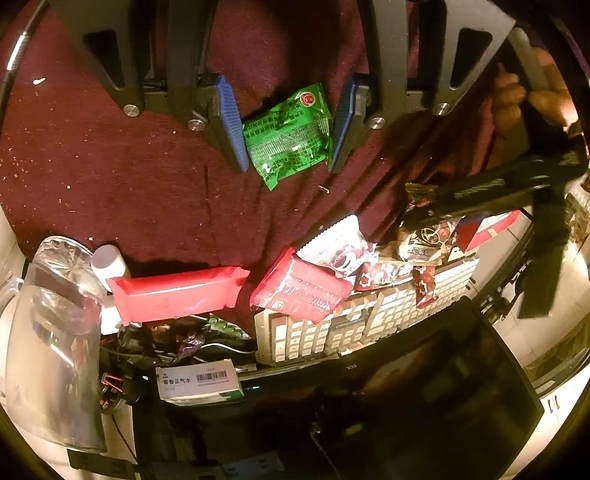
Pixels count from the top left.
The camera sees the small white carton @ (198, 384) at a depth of 0.199 m.
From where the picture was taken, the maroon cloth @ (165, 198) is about 0.125 m away.
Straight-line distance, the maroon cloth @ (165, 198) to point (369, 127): 0.119 m.
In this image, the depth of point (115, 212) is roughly 0.117 m.
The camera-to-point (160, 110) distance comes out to 0.069 m.
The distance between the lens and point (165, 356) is 0.183 m.
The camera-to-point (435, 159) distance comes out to 0.170 m.
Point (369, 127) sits 0.077 m from the camera.
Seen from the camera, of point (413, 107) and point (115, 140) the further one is point (115, 140).
